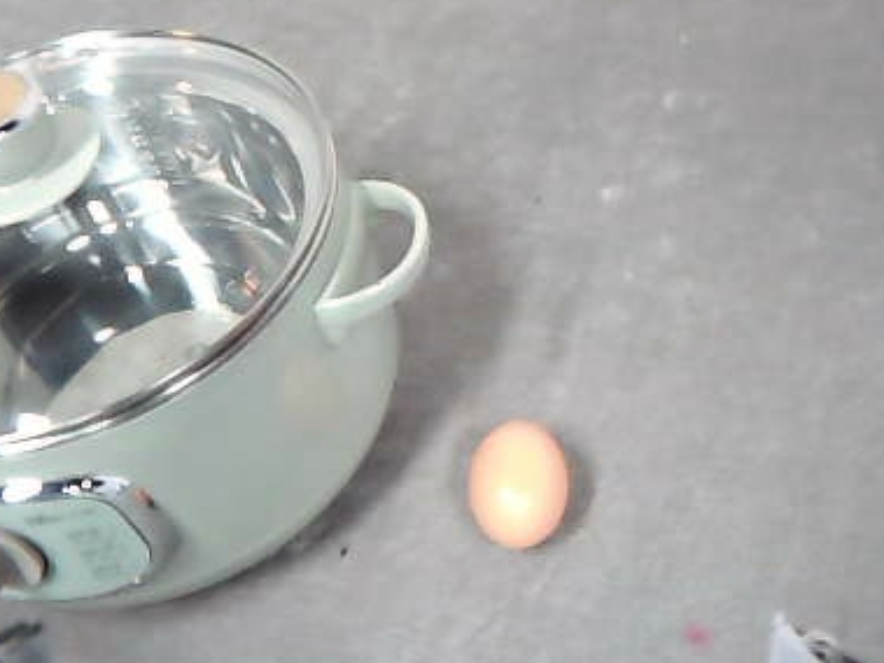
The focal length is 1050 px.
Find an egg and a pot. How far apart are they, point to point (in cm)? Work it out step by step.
Egg: at (521, 484), depth ~ 43.5 cm
Pot: at (89, 311), depth ~ 52.0 cm
Offset in the image plane ~ 22.2 cm
Depth offset = 52.0 - 43.5 = 8.5 cm
Straight-line distance = sqrt(offset in the image plane**2 + depth offset**2) = sqrt(22.2**2 + 8.5**2) = 23.8 cm
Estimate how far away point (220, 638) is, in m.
0.456
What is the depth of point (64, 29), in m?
0.748
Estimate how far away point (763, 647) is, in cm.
41.4
